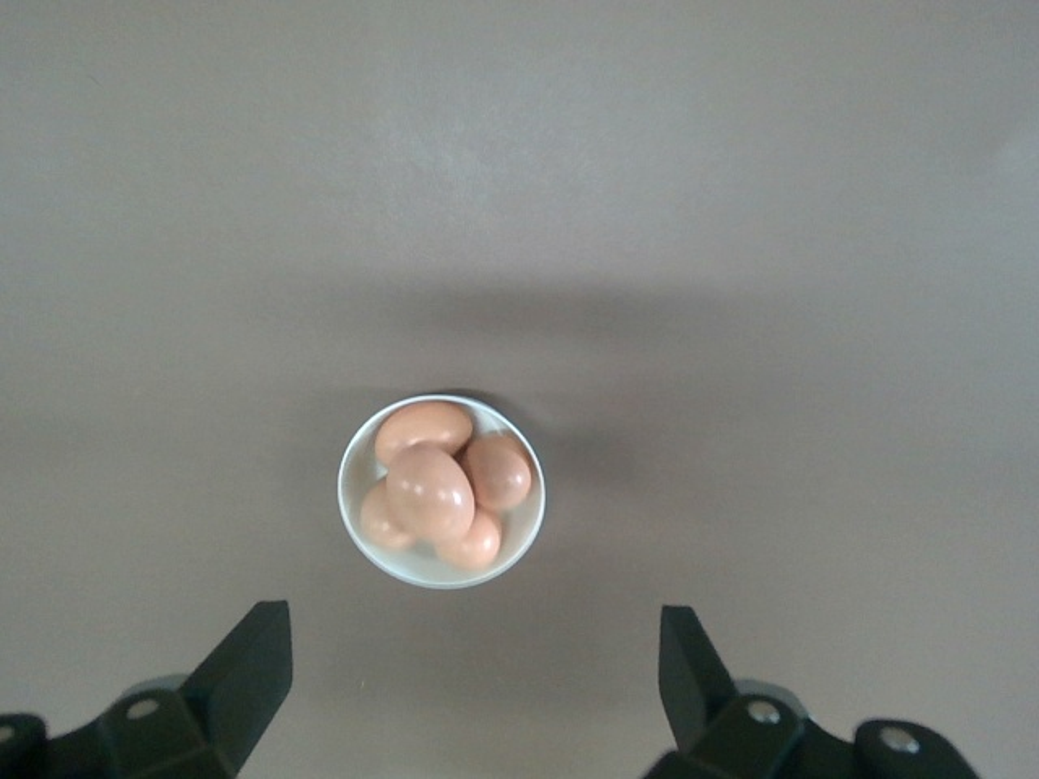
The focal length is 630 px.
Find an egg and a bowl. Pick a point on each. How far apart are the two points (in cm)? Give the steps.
Egg: pixel (439, 422), depth ~ 36.0 cm
Bowl: pixel (416, 567), depth ~ 37.8 cm
Difference across the image ~ 8.9 cm
Depth difference = 37.8 - 36.0 = 1.8 cm
Total distance = sqrt(difference across the image**2 + depth difference**2) = sqrt(8.9**2 + 1.8**2) = 9.1 cm
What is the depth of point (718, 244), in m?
0.367
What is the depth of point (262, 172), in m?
0.360
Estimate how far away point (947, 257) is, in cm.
36.7
